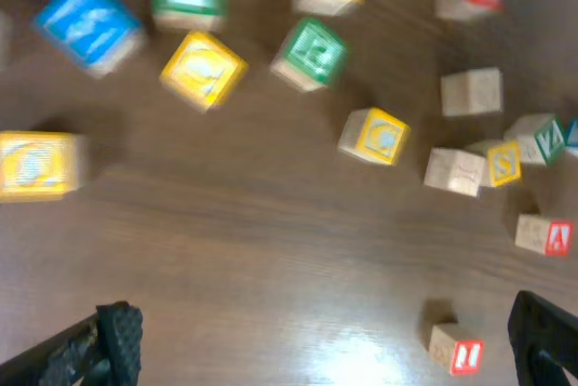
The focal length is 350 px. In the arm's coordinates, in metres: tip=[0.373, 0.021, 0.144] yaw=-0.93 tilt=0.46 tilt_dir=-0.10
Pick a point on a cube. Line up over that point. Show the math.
Cube: pixel (470, 88)
Where the gripper would land: (240, 217)
Error right in the picture: about 0.162 m
Error up in the picture: about 0.092 m
Picture right, in the arm's axes = (cos(yaw), sin(yaw)) = (cos(-0.93), sin(-0.93)) = (0.598, -0.802)
Picture up, in the arm's axes = (-sin(yaw), cos(yaw)) = (0.802, 0.598)
Move = error right * picture right + error up * picture up = 0.162 * (0.598, -0.802) + 0.092 * (0.802, 0.598) = (0.171, -0.075) m
Goal = tip + move = (0.373, 0.021) + (0.171, -0.075) = (0.544, -0.054) m
Length of the move = sqrt(0.171^2 + (-0.075)^2) = 0.187 m
Lined up before moving (within 0.02 m)? 0.187 >= 0.02, so no
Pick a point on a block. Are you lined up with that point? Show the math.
Block: pixel (311, 57)
Where the gripper would land: (240, 217)
Error right in the picture: about 0.041 m
Error up in the picture: about 0.102 m
Picture right, in the arm's axes = (cos(yaw), sin(yaw)) = (cos(-0.93), sin(-0.93)) = (0.598, -0.802)
Picture up, in the arm's axes = (-sin(yaw), cos(yaw)) = (0.802, 0.598)
Move = error right * picture right + error up * picture up = 0.041 * (0.598, -0.802) + 0.102 * (0.802, 0.598) = (0.106, 0.028) m
Goal = tip + move = (0.373, 0.021) + (0.106, 0.028) = (0.479, 0.049) m
Length of the move = sqrt(0.106^2 + 0.028^2) = 0.110 m
Lined up (within 0.02 m)? 0.110 >= 0.02, so no
